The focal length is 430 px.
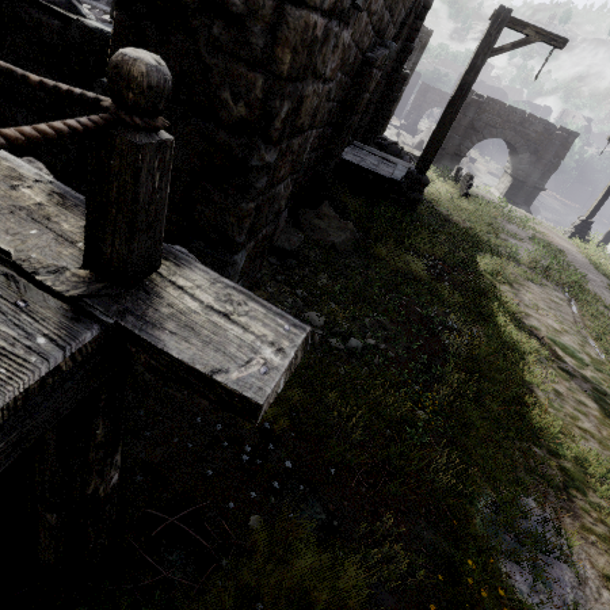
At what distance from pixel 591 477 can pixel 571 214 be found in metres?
64.1

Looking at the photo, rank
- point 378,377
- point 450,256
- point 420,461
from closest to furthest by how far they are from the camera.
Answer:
point 420,461 → point 378,377 → point 450,256

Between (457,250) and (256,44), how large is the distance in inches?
324

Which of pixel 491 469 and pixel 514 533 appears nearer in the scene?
pixel 514 533

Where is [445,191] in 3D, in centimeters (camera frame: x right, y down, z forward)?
(566, -465, 1748)

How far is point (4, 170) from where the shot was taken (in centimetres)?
180

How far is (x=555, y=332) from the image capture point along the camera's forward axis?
25.6 ft

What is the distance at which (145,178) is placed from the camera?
137 cm

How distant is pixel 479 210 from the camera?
1478 centimetres

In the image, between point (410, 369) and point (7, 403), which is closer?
point (7, 403)

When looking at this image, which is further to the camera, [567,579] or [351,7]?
[567,579]

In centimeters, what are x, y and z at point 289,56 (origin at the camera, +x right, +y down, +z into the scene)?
(-10, -159, 261)

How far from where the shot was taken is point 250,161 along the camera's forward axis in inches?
117

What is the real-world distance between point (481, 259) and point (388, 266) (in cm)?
350

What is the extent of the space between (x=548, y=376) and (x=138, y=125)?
20.8 ft

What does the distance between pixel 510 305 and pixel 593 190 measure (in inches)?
2850

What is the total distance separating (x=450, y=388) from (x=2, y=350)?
15.6 feet

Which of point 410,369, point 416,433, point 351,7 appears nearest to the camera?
point 351,7

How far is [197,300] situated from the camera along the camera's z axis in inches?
66.6

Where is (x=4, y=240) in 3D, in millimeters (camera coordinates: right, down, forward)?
(-1102, -238, 1518)

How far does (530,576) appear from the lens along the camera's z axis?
140 inches

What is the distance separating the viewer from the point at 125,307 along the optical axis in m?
1.53

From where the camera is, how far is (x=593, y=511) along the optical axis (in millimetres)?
4356
